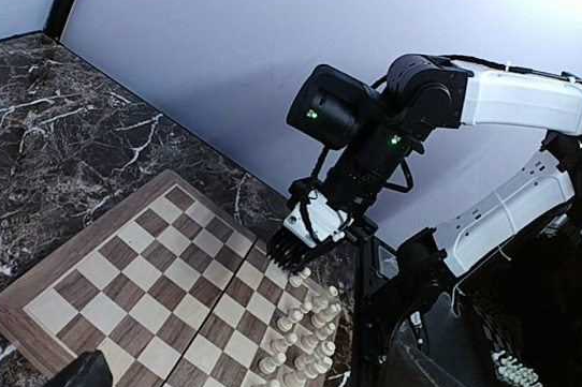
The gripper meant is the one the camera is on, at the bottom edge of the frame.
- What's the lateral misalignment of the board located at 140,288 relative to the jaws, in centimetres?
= 9.4 left
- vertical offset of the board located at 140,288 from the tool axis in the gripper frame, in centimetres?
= 13.3 down
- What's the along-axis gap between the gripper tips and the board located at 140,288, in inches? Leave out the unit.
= 7.2
